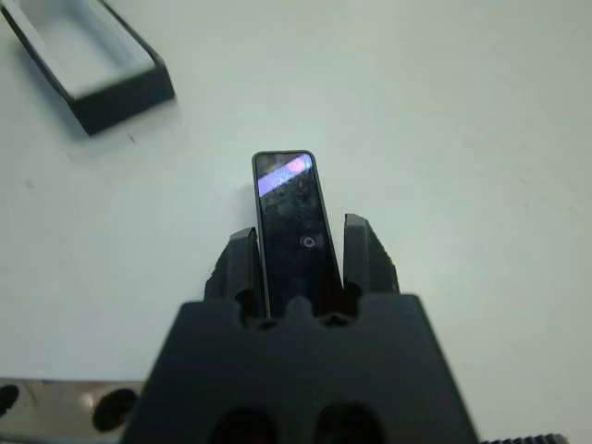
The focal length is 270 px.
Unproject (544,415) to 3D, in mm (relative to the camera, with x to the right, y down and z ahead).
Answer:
(98, 73, 109)

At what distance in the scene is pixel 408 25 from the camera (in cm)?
21.4

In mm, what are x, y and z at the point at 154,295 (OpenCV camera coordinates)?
(-61, 24, 112)

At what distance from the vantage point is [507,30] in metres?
0.236

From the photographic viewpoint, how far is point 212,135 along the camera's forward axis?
146mm

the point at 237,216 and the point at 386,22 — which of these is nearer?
the point at 237,216

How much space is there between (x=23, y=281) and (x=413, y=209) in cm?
17.4

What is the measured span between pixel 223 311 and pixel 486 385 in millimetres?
115

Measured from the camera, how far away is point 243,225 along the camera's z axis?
12.9cm

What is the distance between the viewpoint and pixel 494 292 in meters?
0.128

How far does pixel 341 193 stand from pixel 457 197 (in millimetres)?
64

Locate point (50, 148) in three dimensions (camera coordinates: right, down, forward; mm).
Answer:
(-125, -43, 131)

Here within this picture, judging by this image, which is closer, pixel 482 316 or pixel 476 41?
pixel 482 316

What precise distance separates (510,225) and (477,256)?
0.099 ft

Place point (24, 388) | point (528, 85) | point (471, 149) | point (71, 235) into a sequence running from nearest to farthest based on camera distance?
point (24, 388), point (71, 235), point (471, 149), point (528, 85)

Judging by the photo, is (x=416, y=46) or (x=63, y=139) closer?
(x=63, y=139)

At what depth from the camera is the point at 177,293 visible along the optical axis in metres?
0.114

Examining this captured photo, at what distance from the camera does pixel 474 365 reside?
0.375 feet

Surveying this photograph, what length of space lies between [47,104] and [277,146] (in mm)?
123

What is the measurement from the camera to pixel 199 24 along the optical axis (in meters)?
0.181

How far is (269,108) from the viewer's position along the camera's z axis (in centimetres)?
15.9

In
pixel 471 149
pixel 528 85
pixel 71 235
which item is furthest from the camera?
pixel 528 85

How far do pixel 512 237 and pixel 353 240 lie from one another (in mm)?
105
